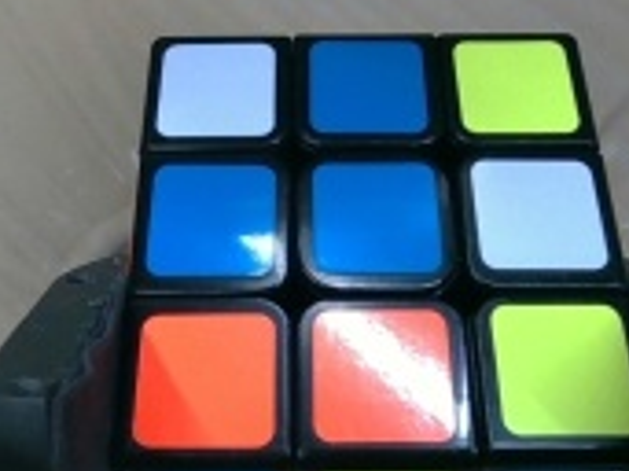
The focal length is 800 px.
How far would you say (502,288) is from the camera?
0.087 meters

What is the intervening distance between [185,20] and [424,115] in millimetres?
112

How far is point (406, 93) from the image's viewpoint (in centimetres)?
9.9

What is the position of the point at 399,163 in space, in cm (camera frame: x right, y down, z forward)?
(1.0, -0.8, 9.5)

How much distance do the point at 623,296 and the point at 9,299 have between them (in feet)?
0.441

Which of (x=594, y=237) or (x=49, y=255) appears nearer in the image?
(x=594, y=237)

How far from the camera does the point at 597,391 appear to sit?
0.082 metres

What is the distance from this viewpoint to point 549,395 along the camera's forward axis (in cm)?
8.2

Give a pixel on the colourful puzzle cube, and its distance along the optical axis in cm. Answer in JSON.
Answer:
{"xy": [384, 248], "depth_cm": 9.0}

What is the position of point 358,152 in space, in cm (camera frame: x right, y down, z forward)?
(0.5, -1.0, 9.6)

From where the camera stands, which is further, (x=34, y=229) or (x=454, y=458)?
(x=34, y=229)

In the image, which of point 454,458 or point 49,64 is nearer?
point 454,458

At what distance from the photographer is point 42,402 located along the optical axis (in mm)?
64

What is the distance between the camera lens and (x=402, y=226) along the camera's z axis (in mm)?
91

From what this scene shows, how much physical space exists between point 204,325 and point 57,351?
17 millimetres

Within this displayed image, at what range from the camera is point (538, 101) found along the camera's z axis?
99 mm

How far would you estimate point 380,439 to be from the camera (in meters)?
0.080
